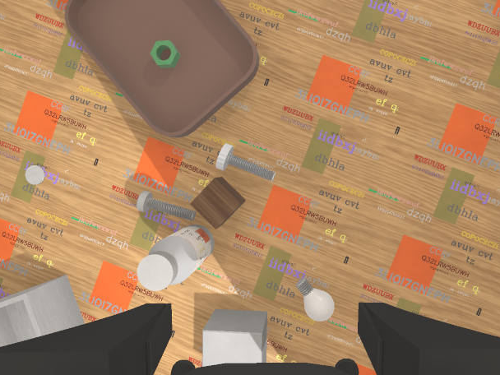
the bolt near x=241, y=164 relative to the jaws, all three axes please 2.6 cm left; 3.0 cm up; 28.0 cm forward
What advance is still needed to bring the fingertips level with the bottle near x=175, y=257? 19.2 cm
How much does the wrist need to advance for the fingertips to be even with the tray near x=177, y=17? 31.9 cm
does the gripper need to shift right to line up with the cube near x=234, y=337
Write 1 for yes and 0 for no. 0
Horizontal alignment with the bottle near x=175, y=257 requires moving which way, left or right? Left
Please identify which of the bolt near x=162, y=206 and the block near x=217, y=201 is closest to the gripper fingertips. The block
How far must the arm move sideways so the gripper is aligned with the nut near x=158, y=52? 11.7 cm left
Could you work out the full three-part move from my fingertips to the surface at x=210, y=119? 6.1 cm left; 7.7 cm up; 30.8 cm forward
